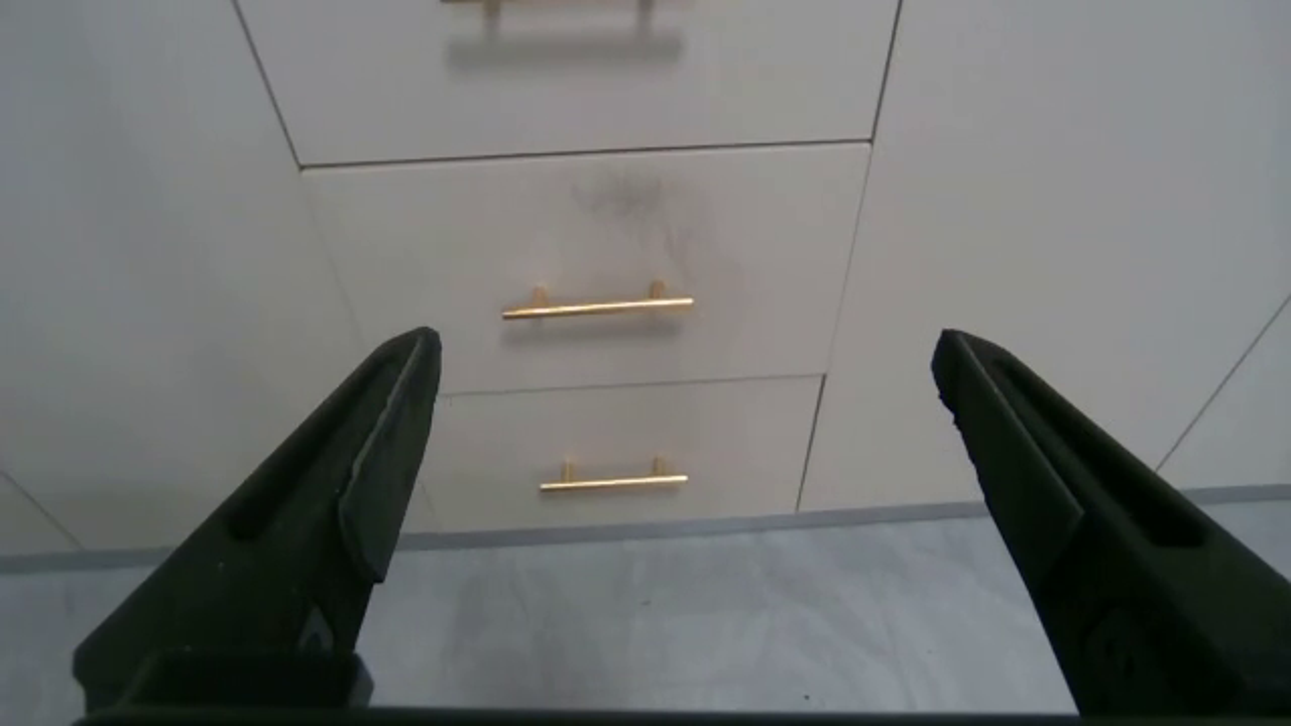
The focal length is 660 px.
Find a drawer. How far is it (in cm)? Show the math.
Pixel: (410, 79)
Edges: (269, 82), (880, 82)
Size in the image = 880 - 269 = 611 px
Real size ≈ 40.1 cm
Depth = focal length · real size / size in the image = 660 · 40.1 / 611 = 43.3 cm
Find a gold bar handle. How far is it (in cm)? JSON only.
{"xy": [660, 480], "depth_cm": 72.9}
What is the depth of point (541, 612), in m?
0.81
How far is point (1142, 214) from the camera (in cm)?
54.0
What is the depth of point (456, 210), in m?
0.49
